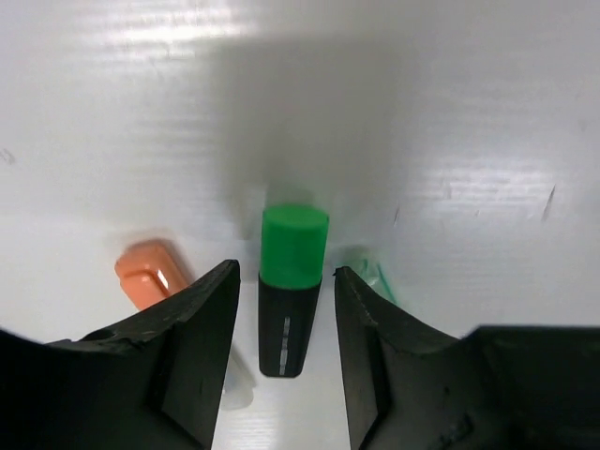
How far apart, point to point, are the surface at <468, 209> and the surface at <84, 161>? Straight line: 6.2 in.
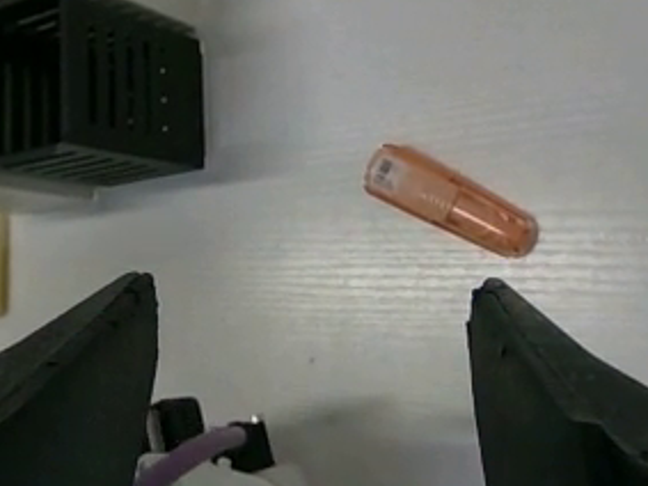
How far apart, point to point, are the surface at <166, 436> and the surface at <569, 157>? Straight line: 8.3 in.
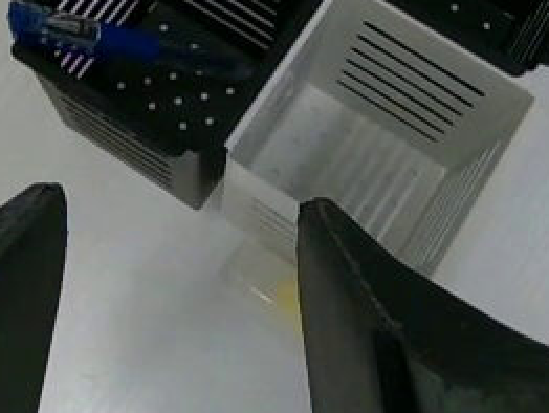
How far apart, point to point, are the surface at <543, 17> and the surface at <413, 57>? Straight line: 2.3 in.
